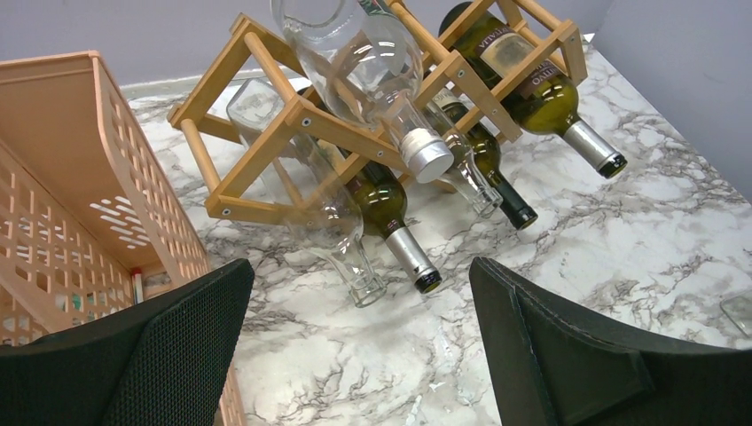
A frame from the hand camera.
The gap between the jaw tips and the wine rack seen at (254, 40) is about 11 inches.
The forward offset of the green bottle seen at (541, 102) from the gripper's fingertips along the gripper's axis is 12 inches.
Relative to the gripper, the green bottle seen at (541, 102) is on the right.
